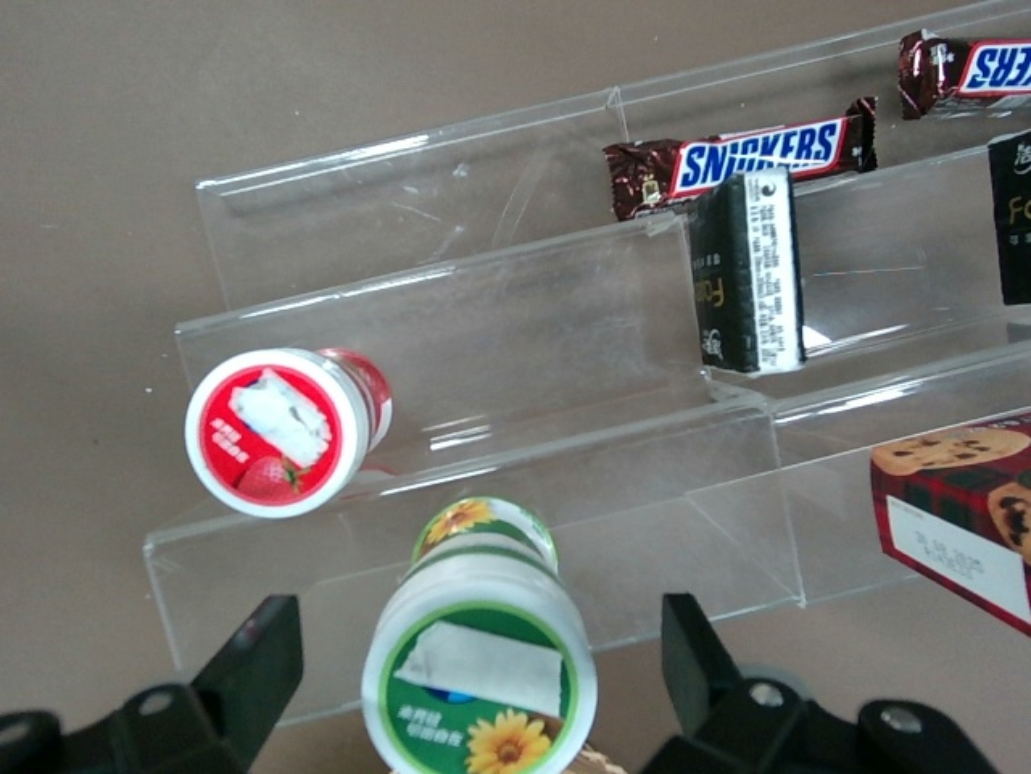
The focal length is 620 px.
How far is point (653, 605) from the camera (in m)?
0.230
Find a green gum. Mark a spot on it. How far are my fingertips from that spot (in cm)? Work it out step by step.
Where the fingertips would meet: at (484, 601), depth ≈ 15.5 cm
Green gum: at (480, 678), depth ≈ 13.9 cm
Forward = object depth − fingertip depth = 13.9 − 15.5 = -1.6 cm
Right of the fingertips ≈ 0.0 cm
Down from the fingertips ≈ 1.2 cm
Distance = √(forward² + right² + down²) = √((-1.6)² + 0.0² + 1.2²) = 2.0 cm
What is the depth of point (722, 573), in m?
0.230
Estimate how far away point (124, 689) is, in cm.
37.4
